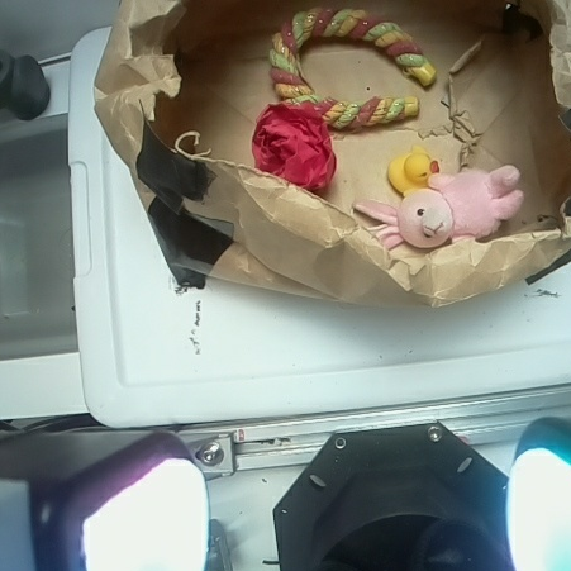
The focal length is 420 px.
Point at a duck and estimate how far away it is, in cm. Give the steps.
Pixel: (409, 170)
Edges: (393, 184), (431, 159)
Size in pixels = √((431 − 393)² + (184 − 159)²) = 45 px
Real size ≈ 2.9 cm
Distance = focal length × real size / size in pixels = 420 × 2.9 / 45 = 27.1 cm
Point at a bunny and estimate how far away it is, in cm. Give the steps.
Pixel: (462, 205)
Edges: (382, 220), (522, 193)
Size in pixels = √((522 − 382)² + (220 − 193)²) = 143 px
Real size ≈ 8.8 cm
Distance = focal length × real size / size in pixels = 420 × 8.8 / 143 = 25.8 cm
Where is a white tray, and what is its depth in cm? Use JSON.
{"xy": [224, 351], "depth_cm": 28.6}
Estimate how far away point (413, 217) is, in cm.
25.7
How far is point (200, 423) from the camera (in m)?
0.29
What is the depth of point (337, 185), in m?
0.29
